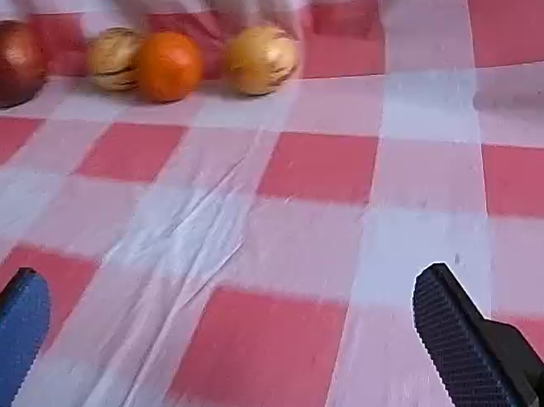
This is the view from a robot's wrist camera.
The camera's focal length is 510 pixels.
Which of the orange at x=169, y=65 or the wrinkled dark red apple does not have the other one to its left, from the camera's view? The wrinkled dark red apple
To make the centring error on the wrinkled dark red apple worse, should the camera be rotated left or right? Right
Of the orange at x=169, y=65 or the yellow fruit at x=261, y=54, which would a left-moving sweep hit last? The orange
